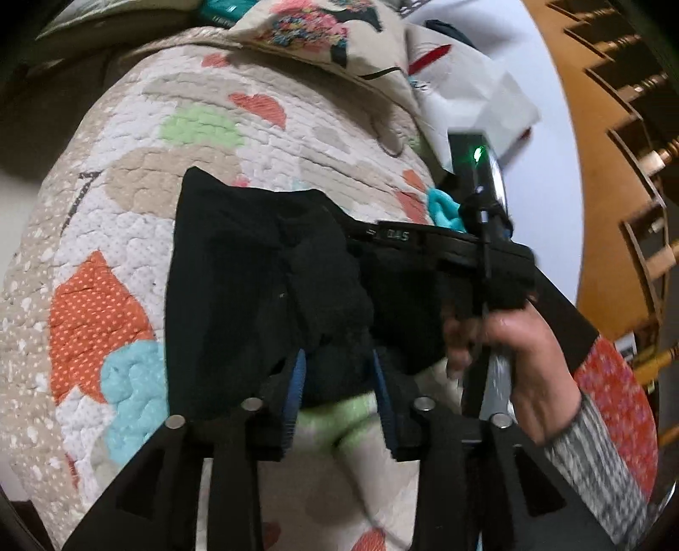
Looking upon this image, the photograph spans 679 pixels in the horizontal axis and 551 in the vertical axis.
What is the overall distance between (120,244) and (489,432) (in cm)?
22.2

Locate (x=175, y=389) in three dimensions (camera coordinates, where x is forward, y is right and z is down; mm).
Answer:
(124, -97, 62)

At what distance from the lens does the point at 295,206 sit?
23.3 cm

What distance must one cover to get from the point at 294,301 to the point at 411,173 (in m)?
0.466

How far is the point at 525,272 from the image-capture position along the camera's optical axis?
11.3 centimetres

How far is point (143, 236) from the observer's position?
0.146m

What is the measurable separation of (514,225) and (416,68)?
1.638ft

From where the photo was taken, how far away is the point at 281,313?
189 millimetres

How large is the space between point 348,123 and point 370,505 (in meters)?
0.557

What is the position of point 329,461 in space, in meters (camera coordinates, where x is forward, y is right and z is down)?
(0.172, -0.007, 0.139)

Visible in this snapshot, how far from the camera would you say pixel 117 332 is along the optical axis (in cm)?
11.6

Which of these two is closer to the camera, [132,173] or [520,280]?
[520,280]

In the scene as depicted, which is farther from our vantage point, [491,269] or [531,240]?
[531,240]

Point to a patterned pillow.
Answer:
(314,30)

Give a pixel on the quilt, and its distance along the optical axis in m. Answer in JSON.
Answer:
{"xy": [178, 140], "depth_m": 0.186}

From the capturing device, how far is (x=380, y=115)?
0.501m

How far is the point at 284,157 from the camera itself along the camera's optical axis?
28.5cm

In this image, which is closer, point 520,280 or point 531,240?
point 520,280

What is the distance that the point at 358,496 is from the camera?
16.9cm
